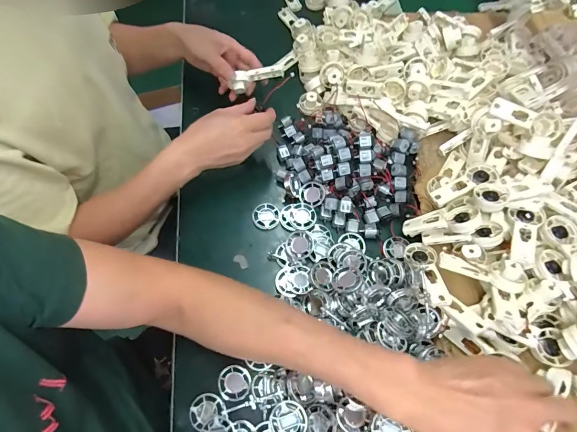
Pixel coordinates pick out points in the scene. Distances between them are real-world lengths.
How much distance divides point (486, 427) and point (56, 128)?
20.74 inches

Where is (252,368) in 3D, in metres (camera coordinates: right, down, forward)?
(-0.046, 0.187, 0.427)

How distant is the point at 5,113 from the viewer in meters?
0.331

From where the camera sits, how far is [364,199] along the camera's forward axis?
1.735 ft

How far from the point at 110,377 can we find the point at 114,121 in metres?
0.345

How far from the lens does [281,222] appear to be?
0.517m

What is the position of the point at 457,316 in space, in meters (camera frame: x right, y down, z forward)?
(0.195, 0.117, 0.421)

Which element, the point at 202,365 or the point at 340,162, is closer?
the point at 202,365

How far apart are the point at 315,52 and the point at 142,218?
1.372 feet

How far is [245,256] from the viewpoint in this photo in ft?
1.635

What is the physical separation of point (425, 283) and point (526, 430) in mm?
164

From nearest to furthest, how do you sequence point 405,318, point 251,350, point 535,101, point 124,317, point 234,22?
point 124,317 → point 251,350 → point 405,318 → point 535,101 → point 234,22

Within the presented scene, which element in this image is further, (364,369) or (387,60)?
(387,60)

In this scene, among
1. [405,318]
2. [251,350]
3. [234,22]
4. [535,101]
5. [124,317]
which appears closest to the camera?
[124,317]

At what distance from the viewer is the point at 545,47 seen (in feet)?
2.095

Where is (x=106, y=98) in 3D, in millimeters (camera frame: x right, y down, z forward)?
(-244, -158, 453)

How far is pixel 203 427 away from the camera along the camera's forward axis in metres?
0.394

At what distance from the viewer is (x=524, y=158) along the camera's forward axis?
499 mm

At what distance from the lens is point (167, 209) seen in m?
0.674

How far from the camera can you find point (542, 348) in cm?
41.0

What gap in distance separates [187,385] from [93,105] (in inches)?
14.63

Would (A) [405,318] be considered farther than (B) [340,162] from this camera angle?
No

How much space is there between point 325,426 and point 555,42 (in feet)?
2.323
